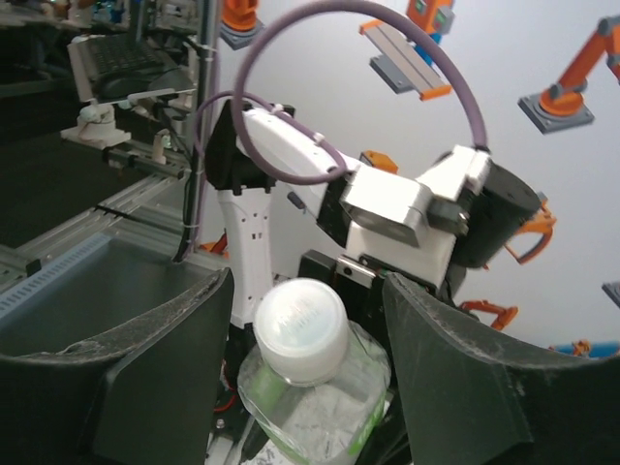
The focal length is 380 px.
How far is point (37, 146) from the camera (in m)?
2.392
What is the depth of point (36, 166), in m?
2.187
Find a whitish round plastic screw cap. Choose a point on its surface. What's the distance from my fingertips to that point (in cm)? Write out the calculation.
Where the fingertips would meet: pixel (307, 280), depth ~ 14.9 cm
Whitish round plastic screw cap: pixel (300, 319), depth ~ 12.9 cm
Ahead = object depth - fingertip depth = 12.9 - 14.9 = -2.0 cm
Right of the fingertips ~ -0.2 cm
Down from the fingertips ~ 1.1 cm
Distance = sqrt(ahead**2 + right**2 + down**2) = sqrt((-2.0)**2 + (-0.2)**2 + 1.1**2) = 2.3 cm
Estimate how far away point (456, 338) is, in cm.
8.2
